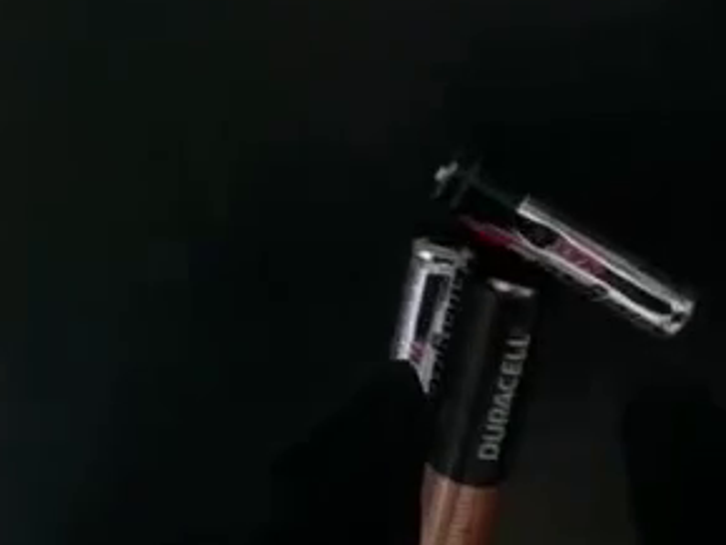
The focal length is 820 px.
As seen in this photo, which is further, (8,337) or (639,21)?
(8,337)

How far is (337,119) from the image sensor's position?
136mm

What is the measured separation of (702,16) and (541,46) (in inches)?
1.00

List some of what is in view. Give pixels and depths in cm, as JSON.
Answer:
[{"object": "dark battery", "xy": [473, 403], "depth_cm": 13.5}]

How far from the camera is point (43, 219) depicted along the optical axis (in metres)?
0.15

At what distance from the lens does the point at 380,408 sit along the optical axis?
3.56 inches

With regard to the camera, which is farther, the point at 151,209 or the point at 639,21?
the point at 151,209

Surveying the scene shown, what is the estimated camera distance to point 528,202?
0.419 feet

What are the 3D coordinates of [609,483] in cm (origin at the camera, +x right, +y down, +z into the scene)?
(4.4, 3.8, 14.4)

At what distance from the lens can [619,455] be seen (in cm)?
14.2

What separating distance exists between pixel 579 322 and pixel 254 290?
57 mm

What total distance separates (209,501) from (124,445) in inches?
0.75

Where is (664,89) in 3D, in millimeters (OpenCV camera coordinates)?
(48, -29, 126)

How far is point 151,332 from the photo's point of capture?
15.1 cm

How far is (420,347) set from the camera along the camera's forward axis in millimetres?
136

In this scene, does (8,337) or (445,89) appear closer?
(445,89)

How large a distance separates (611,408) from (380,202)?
0.05 m

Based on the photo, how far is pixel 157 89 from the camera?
0.460 ft
